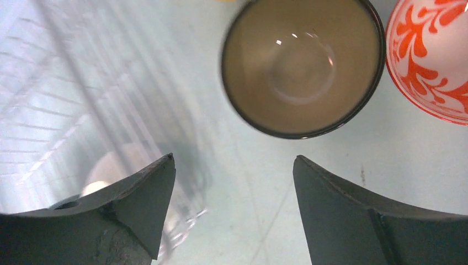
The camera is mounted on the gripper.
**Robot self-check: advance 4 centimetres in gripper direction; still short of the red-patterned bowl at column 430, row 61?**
yep

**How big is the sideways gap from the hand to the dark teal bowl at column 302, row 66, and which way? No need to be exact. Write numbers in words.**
seven centimetres to the right

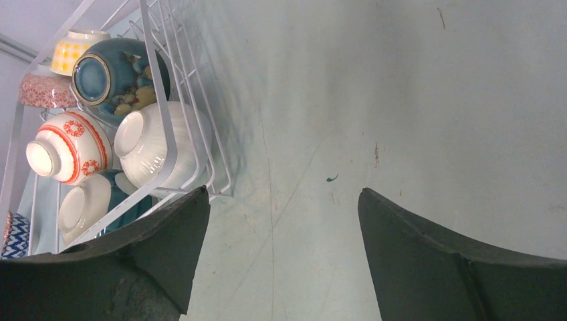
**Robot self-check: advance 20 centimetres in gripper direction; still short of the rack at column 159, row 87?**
nope

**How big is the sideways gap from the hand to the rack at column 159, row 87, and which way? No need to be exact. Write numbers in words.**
twelve centimetres to the left

